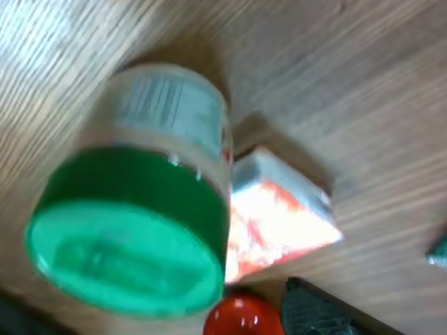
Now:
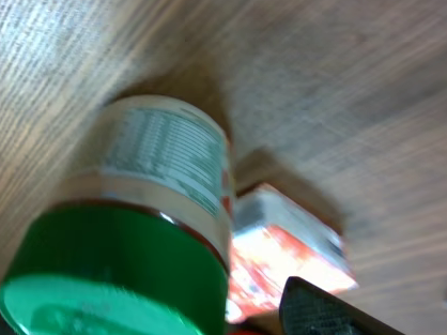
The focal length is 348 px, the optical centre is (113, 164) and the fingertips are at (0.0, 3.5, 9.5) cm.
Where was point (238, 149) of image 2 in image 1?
[236, 114]
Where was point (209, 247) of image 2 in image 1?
[212, 185]
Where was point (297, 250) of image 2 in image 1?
[289, 204]
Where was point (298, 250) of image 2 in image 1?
[290, 204]
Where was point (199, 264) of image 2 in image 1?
[204, 198]
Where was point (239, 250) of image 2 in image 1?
[236, 208]
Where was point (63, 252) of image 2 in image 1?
[87, 183]
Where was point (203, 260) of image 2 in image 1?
[208, 195]
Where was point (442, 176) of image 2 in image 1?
[417, 134]
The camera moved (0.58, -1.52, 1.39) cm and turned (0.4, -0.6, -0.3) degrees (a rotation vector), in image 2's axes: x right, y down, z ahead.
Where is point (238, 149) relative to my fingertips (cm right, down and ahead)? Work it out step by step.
Same point in image 1: (236, 114)
Lens distortion: small
Corrected for the turn = (236, 114) rotated by (-0.4, 0.6, 0.3) degrees = (240, 117)
Parallax in y = 117 - 149 = -32 px
Pixels from centre = 117 - 164 = -47 px
Depth = (focal length * move down - pixels from centre * move ahead) / parallax = (348 * (-1.52) - (-47) * 1.39) / (-32) = (-528.96 - (-65.33)) / (-32) = -463.63 / (-32) = 14.5 cm
Right of the camera = (x - centre x) * depth / focal length = (238 - 113) * 14.5 / 348 = 5.2 cm
Down from the camera = (y - centre y) * depth / focal length = (149 - 164) * 14.5 / 348 = -0.6 cm
Offset = (right, down, depth) - fingertips = (5.2, -0.6, 14.5) - (0.0, 3.5, 9.5) = (5.2, -4.1, 5.0) cm
Between the fingers? no
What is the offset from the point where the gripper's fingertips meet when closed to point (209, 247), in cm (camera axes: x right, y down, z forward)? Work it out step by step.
Same point in image 1: (212, 185)
Lens distortion: small
Corrected for the turn = (212, 185) rotated by (-0.4, 0.6, 0.3) degrees = (216, 188)
Parallax in y = 188 - 247 = -59 px
Pixels from centre = 188 - 164 = 24 px
Depth = (focal length * move down - pixels from centre * move ahead) / parallax = (348 * (-1.52) - 24 * 1.39) / (-59) = (-528.96 - 33.36) / (-59) = -562.32 / (-59) = 9.5 cm
Right of the camera = (x - centre x) * depth / focal length = (209 - 113) * 9.5 / 348 = 2.6 cm
Down from the camera = (y - centre y) * depth / focal length = (247 - 164) * 9.5 / 348 = 2.3 cm
Offset = (right, down, depth) - fingertips = (2.6, 2.3, 9.5) - (0.0, 3.5, 9.5) = (2.6, -1.2, 0.0) cm
Between the fingers? maybe
